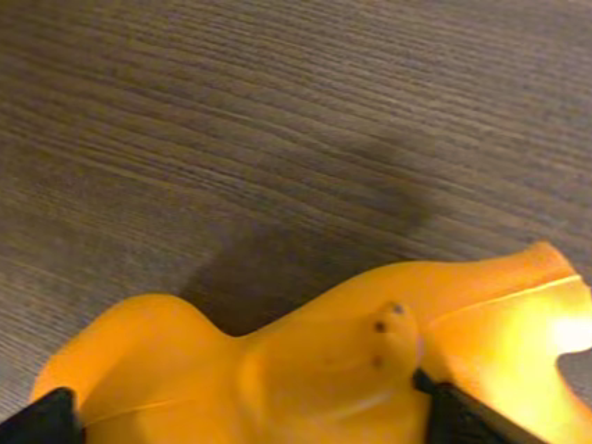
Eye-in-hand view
How do I get my jaws over to the yellow toy? Need all three directions. (in mm)
5 millimeters to the right; 1 millimeter down; 0 millimeters back.

